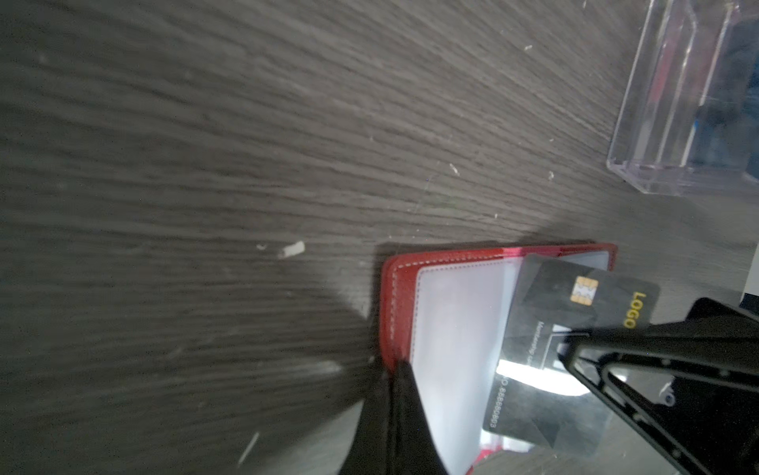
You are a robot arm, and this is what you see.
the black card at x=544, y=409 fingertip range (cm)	8.0
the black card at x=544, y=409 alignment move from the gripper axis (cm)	right 7.2 and down 3.4
